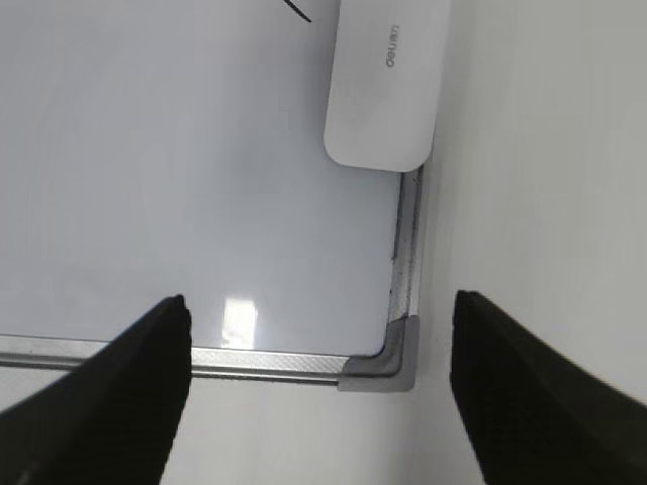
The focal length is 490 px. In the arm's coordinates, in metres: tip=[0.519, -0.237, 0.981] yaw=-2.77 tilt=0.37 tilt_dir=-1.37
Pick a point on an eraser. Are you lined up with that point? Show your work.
Eraser: at (389, 82)
Going straight down, the gripper lands at: (295, 247)
Gap right in the image ≈ 0.054 m
Gap up in the image ≈ 0.097 m
Image right, in the arm's axes = (cos(yaw), sin(yaw)) = (cos(-2.77), sin(-2.77)) = (-0.932, -0.363)
Image up, in the arm's axes = (-sin(yaw), cos(yaw)) = (0.363, -0.932)
Move = gap right × image right + gap up × image up = 0.054 × (-0.932, -0.363) + 0.097 × (0.363, -0.932) = (-0.015, -0.110) m
New position = tip + move = (0.519, -0.237) + (-0.015, -0.110) = (0.504, -0.347) m
Length of the move = √((-0.015)² + (-0.110)²) = 0.111 m
Lined up (within 0.02 m)? 0.111 ≥ 0.02, so no
